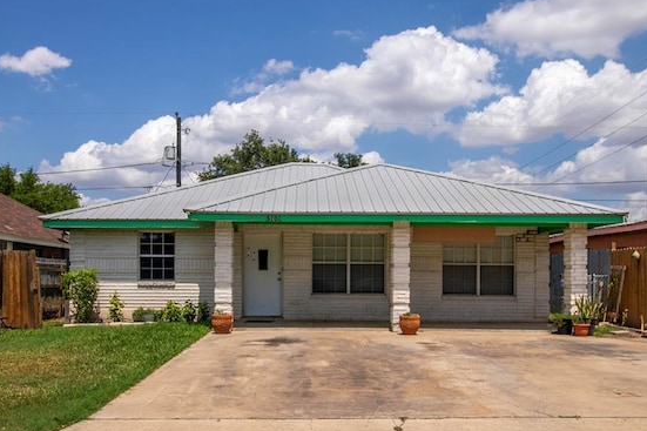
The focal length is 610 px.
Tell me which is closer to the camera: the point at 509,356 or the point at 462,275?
the point at 509,356

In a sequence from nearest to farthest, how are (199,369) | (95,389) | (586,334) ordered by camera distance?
(95,389) < (199,369) < (586,334)

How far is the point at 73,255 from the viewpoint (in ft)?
54.5

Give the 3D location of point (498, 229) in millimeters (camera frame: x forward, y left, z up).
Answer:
(16443, -4676, -379)

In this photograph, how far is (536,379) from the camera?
8962 millimetres

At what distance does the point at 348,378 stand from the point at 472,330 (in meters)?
6.77

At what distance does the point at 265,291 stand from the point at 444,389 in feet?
29.6

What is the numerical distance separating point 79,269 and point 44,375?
791 centimetres

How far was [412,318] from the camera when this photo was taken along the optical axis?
45.3 feet

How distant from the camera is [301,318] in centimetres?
1630

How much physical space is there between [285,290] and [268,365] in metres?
6.47

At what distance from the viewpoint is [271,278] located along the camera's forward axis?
16626 mm

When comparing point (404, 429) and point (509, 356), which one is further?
point (509, 356)

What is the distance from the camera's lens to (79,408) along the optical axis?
22.7 feet

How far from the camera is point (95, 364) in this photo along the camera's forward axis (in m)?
9.77

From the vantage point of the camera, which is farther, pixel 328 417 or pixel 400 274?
pixel 400 274

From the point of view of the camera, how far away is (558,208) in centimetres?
1477

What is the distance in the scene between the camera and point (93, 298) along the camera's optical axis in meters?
16.2

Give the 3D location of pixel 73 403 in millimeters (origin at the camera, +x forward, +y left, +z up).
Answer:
(7143, 2952, -2219)

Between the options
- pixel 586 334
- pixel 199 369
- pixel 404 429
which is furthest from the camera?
pixel 586 334

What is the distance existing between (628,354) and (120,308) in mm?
12154

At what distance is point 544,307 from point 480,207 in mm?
3961

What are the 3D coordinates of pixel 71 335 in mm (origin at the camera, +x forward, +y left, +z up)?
(13302, 5542, -2630)
